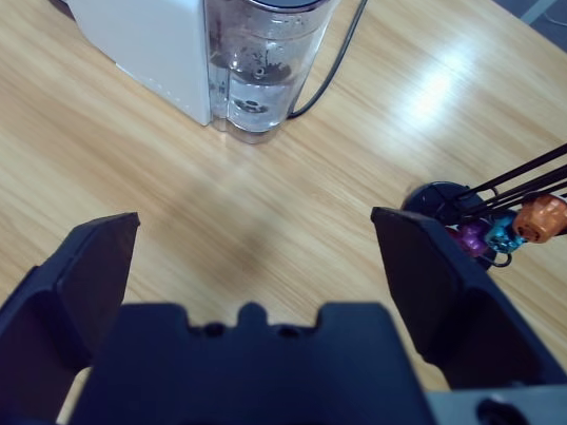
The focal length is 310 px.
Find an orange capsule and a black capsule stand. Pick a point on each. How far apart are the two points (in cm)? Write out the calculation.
Orange capsule: pixel (548, 214), depth ≈ 20.9 cm
Black capsule stand: pixel (451, 204), depth ≈ 33.9 cm
Offset in the image plane ≈ 2.3 cm
Depth offset = 33.9 - 20.9 = 13.0 cm
Straight-line distance = sqrt(offset in the image plane^2 + depth offset^2) = sqrt(2.3^2 + 13.0^2) = 13.2 cm
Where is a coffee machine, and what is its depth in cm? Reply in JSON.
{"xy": [219, 36], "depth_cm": 21.9}
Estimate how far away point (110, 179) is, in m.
0.322
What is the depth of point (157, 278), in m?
0.305
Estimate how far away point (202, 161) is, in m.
0.337
